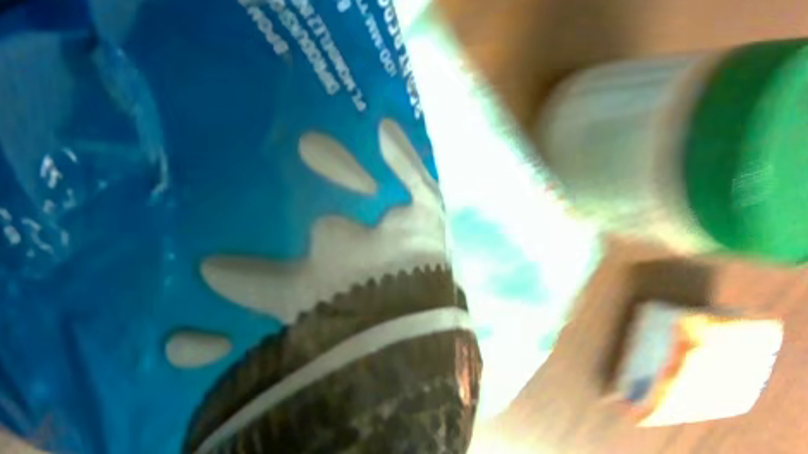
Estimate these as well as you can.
**Question:** Which half of the photo, left or right, would you crop off to keep the green-capped bottle at column 743, row 150?
A. right
B. left
**Answer:** B.

**Question:** Turning the camera which way, left or right, would fail to move the green-capped bottle at column 743, row 150 toward the centre of the frame?
A. left
B. right
**Answer:** A.

